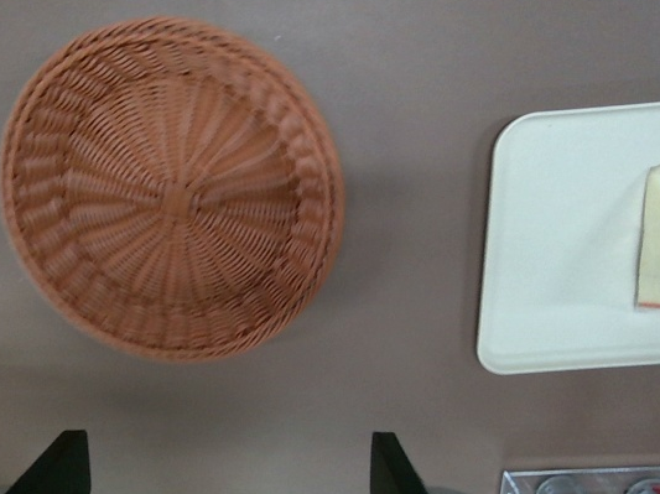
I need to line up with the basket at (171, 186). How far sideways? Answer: left: 7.7 centimetres
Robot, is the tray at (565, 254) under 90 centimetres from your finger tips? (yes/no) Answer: yes
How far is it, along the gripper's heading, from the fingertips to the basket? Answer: 30.3 centimetres
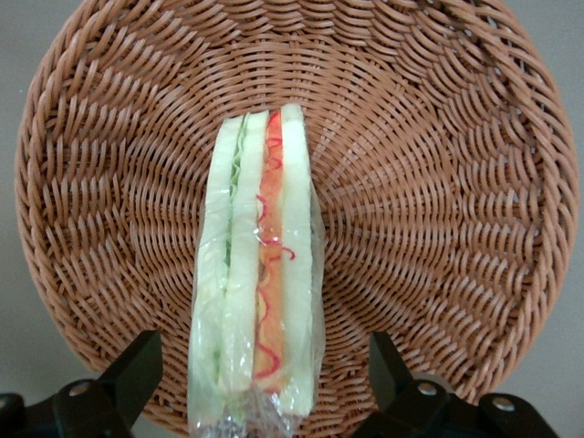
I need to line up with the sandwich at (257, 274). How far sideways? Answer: left: 0.3 centimetres
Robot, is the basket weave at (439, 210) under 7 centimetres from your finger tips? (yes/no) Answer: no
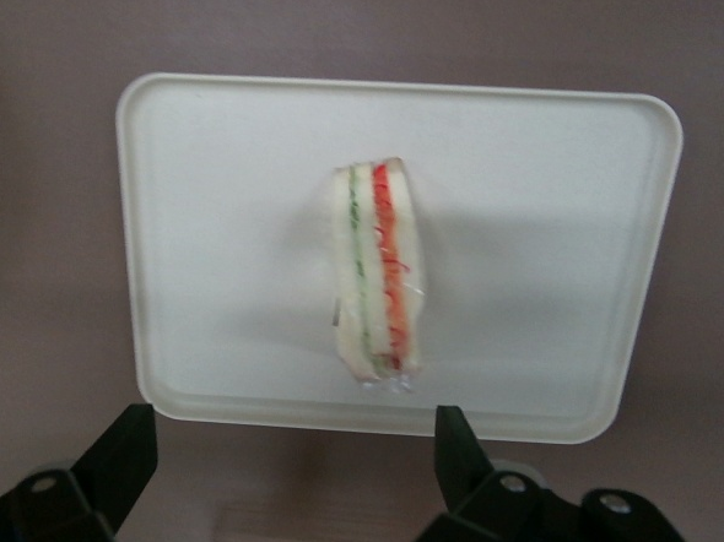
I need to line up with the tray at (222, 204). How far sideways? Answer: left: 6.8 centimetres
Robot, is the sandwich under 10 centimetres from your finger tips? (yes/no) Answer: no
